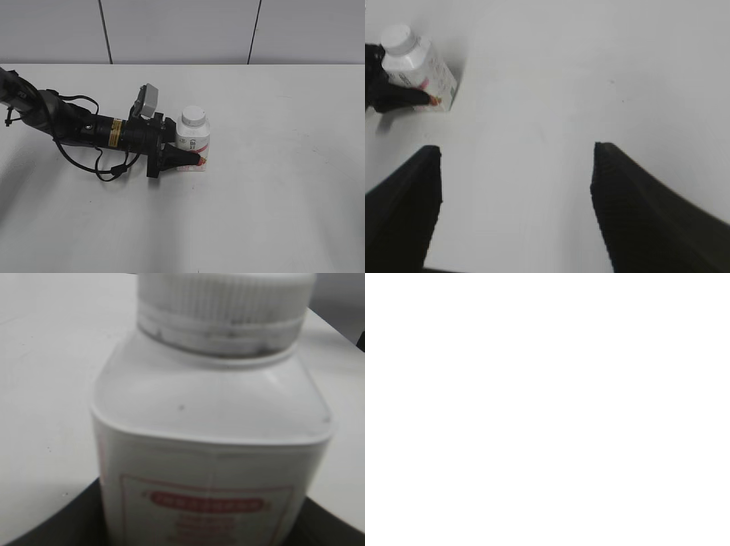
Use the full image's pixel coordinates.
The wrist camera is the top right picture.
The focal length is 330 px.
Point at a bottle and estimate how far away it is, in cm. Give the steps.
Location: (422, 70)
Endpoints: (380, 42), (456, 90)
Span in pixels = √((456 − 380)² + (90 − 42)²) = 90 px
Actual span ≈ 11.9 cm
Depth = focal length × actual span / span in pixels = 330 × 11.9 / 90 = 43.6 cm
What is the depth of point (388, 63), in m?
0.405
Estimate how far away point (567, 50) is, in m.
0.479
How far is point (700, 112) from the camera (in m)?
0.380
